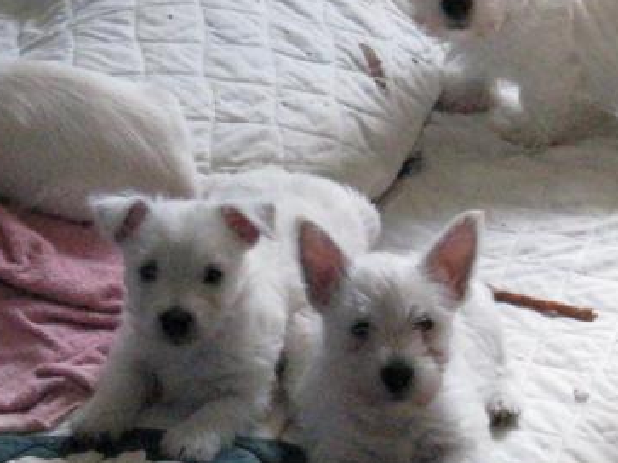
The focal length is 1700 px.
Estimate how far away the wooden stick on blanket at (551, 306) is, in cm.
496.1
